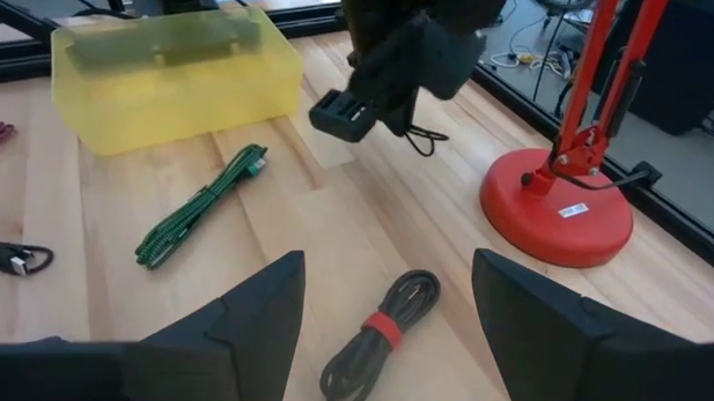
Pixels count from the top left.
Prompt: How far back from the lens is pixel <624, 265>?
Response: About 0.357m from the camera.

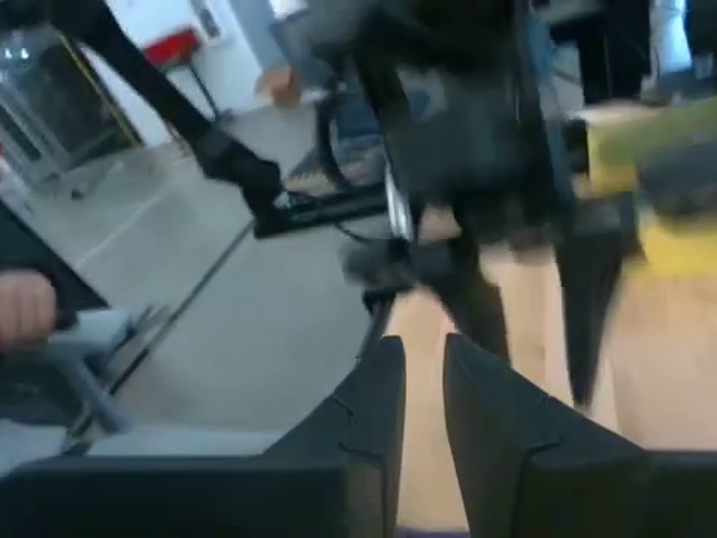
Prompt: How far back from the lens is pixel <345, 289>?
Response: About 2.036m from the camera.

